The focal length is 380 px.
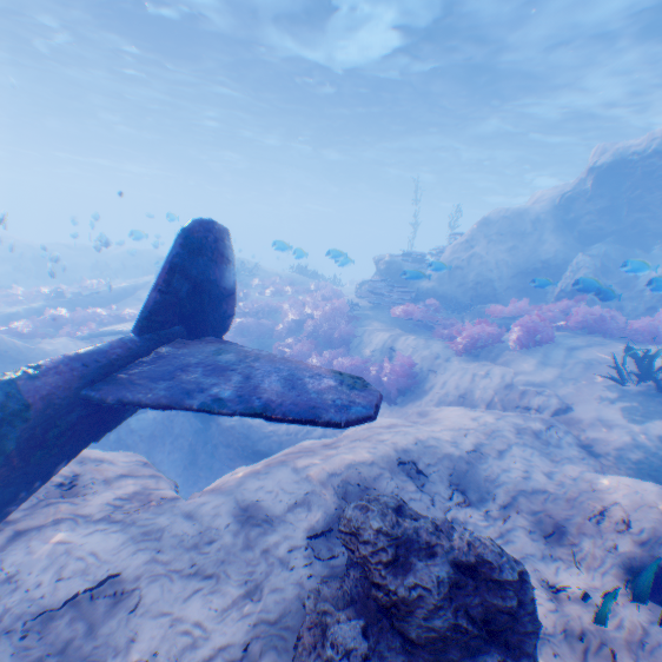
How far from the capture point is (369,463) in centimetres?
456

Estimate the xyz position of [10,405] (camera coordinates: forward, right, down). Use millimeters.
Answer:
(2739, -2316, 543)

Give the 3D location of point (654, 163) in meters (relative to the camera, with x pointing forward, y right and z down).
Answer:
(12.19, 10.46, -5.42)

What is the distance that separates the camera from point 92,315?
1453 cm

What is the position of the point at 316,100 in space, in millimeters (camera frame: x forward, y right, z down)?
(22788, -870, -13686)

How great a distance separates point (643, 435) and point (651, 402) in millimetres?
1086

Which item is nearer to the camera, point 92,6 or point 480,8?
point 480,8

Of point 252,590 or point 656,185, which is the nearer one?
point 252,590

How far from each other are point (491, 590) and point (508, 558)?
249 mm

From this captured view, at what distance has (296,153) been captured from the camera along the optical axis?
34.2 m

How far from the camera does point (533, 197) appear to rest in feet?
56.3

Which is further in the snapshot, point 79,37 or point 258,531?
point 79,37

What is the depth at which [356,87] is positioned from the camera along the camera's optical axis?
20652 millimetres

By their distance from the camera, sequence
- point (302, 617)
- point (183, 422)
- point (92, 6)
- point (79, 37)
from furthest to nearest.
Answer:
point (79, 37), point (92, 6), point (183, 422), point (302, 617)

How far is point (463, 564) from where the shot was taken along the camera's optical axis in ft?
8.37

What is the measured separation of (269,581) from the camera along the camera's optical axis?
10.2 feet

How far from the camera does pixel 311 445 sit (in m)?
5.13

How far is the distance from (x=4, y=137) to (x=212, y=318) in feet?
162

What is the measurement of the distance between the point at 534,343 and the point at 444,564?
8.43m

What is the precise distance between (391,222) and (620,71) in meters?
58.7

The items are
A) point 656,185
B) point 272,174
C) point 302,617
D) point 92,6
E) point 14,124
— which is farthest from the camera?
point 272,174

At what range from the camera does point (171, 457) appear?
1159 cm

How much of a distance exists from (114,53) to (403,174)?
25782 mm
